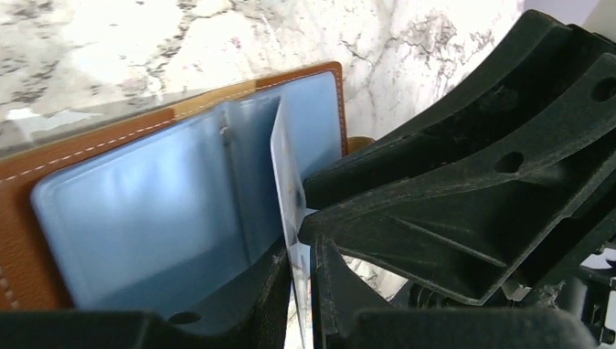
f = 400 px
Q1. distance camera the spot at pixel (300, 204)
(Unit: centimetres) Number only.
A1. 16.7

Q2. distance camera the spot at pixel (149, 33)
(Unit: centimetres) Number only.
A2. 11.7

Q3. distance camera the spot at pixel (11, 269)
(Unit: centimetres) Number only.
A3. 9.1

